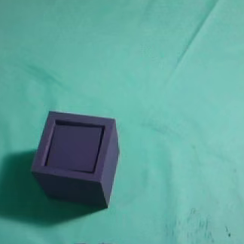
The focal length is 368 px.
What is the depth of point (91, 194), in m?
0.426
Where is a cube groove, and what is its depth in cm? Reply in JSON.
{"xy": [72, 147], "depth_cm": 41.1}
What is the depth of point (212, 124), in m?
0.492
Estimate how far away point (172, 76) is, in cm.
53.3
